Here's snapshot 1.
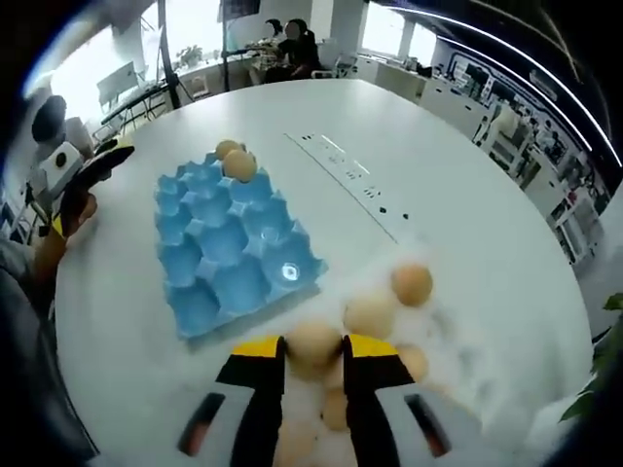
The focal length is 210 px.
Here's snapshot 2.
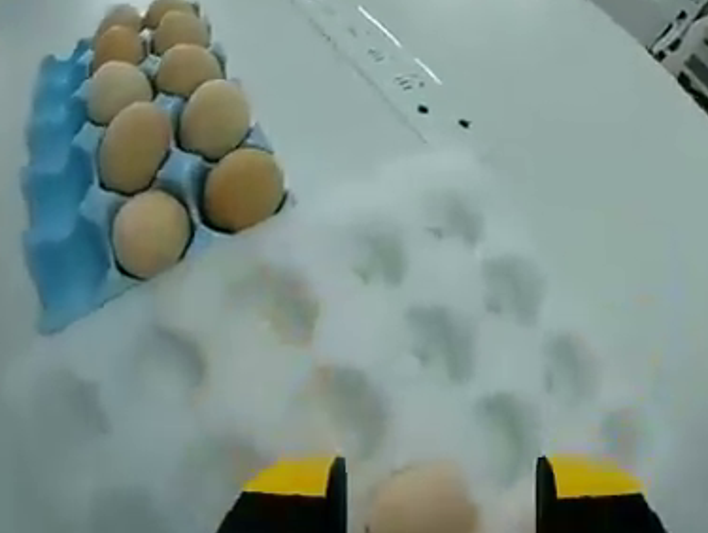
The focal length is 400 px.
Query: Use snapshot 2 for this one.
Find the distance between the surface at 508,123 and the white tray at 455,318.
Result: 202 mm.
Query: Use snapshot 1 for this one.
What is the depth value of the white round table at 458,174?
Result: 342 mm.
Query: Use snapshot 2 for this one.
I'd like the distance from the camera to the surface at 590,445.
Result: 157 mm.
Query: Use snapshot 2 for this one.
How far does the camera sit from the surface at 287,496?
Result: 88 mm.
